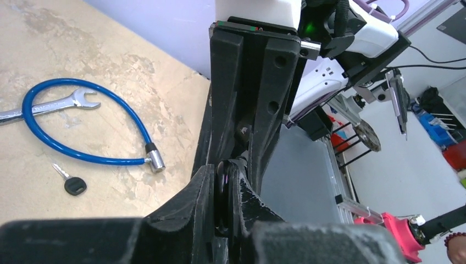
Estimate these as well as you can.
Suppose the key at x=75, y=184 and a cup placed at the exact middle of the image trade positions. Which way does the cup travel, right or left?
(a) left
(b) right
a
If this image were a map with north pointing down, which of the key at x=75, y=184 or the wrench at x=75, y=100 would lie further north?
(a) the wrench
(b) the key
b
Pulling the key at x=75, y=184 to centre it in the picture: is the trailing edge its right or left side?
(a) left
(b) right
a
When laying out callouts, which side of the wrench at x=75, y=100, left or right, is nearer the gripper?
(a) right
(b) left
a
